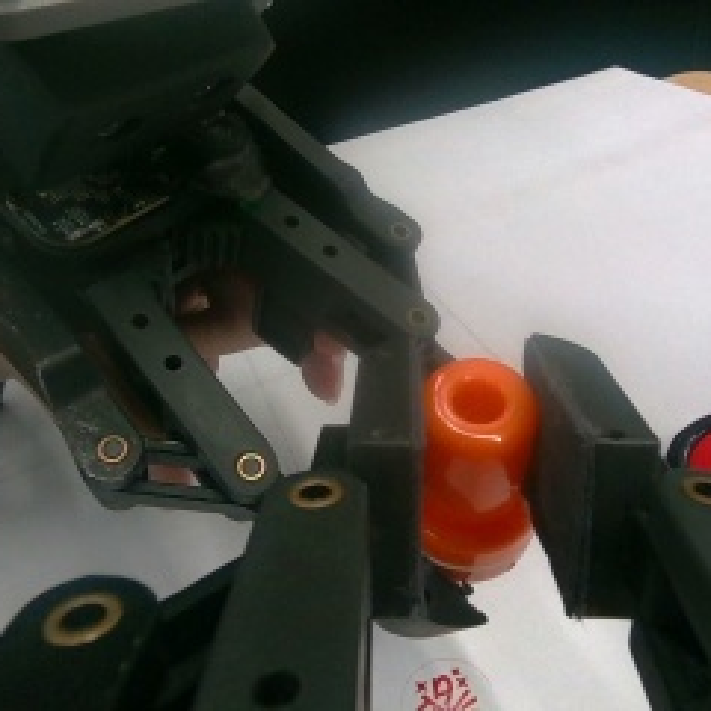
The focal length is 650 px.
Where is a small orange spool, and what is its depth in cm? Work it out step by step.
Position in the image: (475, 398)
Endpoints: (481, 359), (481, 579)
Apparent size = 579 - 359 = 220 px
Real size ≈ 3.5 cm
Depth = focal length * real size / apparent size = 650 * 3.5 / 220 = 10.3 cm
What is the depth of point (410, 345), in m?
0.099
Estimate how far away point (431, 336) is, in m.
0.137
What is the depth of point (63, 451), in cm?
25.5
